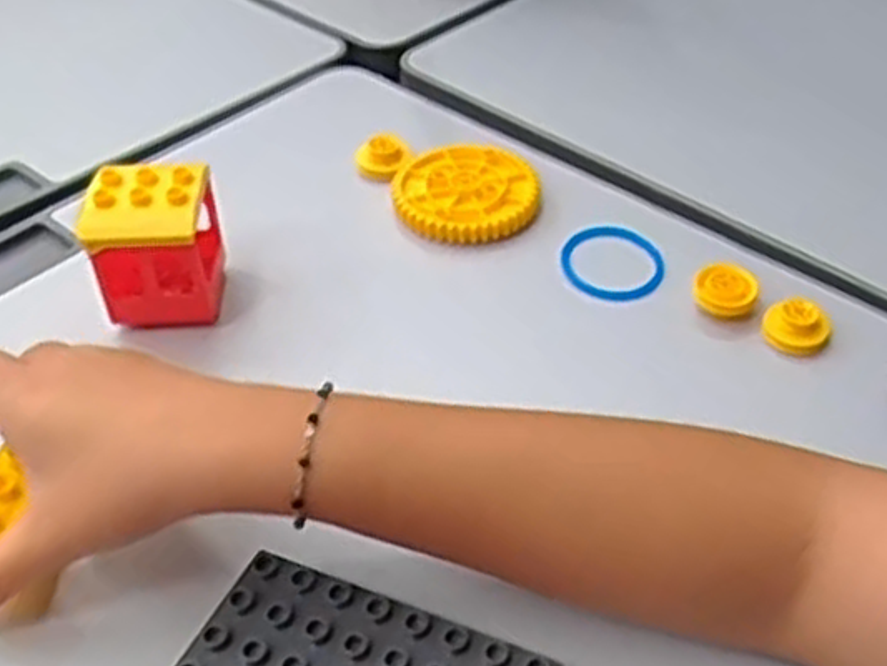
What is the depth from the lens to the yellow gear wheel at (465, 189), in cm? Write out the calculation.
Edge pixels: (390, 195), (542, 195)
Physical size across the view: about 8.7 cm
Size in pixels = 542 - 390 = 152 px
Focal length: about 1060 px
Depth = focal length * physical size / size in pixels = 1060 * 8.7 / 152 = 60.7 cm
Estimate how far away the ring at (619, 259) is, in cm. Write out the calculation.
Edge pixels: (558, 264), (665, 264)
Physical size across the view: about 5.8 cm
Size in pixels = 665 - 558 = 107 px
Depth = focal length * physical size / size in pixels = 1060 * 5.8 / 107 = 57.5 cm
